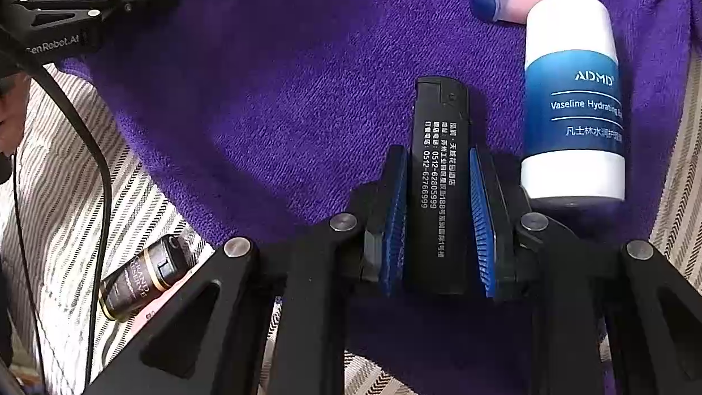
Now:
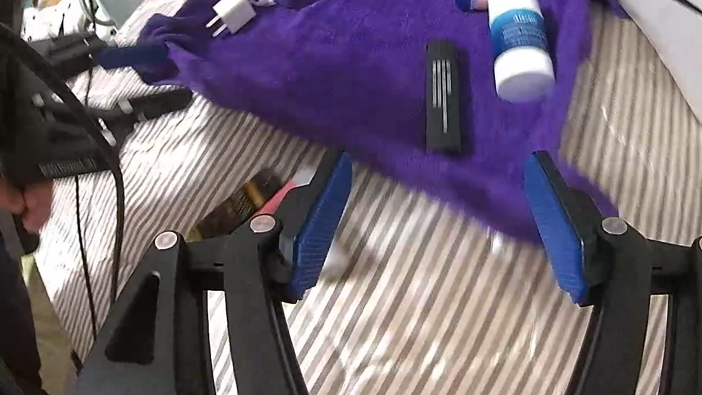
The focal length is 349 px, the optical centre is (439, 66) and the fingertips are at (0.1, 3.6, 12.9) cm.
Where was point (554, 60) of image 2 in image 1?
[628, 158]
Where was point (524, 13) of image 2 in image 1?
[594, 67]
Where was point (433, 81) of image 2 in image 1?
[425, 154]
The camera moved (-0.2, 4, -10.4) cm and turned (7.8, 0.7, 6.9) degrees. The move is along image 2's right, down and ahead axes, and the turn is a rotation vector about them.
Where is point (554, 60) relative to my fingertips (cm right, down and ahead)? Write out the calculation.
In image 1: (628, 158)
Lens distortion: large, but it has little effect on this depth
Without the rotation = (628, 158) rotated by (-7.8, -0.7, -6.9) degrees = (643, 186)
Shift in y = 186 - 60 = 126 px
Pixels from centre = 186 - 66 = 120 px
Depth = (focal length × move down - pixels from centre × move ahead) / shift = (349 × 4 - 120 × (-10.4)) / 126 = (1396 - (-1248)) / 126 = 2644 / 126 = 21.0 cm
Right of the camera ≈ 7.2 cm
Down from the camera ≈ -0.4 cm
Offset = (right, down, depth) - fingertips = (7.2, -0.4, 21.0) - (0.1, 3.6, 12.9) = (7.1, -4.0, 8.1) cm
Would closing now pinch that exact spot? no
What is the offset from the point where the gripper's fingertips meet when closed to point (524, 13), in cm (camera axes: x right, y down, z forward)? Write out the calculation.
In image 1: (594, 67)
Lens distortion: small
Without the rotation = (594, 67) rotated by (-7.8, -0.7, -6.9) degrees = (592, 96)
Shift in y = 96 - 13 = 83 px
Pixels from centre = 96 - 66 = 30 px
Depth = (focal length × move down - pixels from centre × move ahead) / shift = (349 × 4 - 30 × (-10.4)) / 83 = (1396 - (-312)) / 83 = 1708 / 83 = 20.6 cm
Right of the camera ≈ 5.2 cm
Down from the camera ≈ -3.2 cm
Offset = (right, down, depth) - fingertips = (5.2, -3.2, 20.6) - (0.1, 3.6, 12.9) = (5.1, -6.8, 7.7) cm
Would closing now pinch that exact spot? no
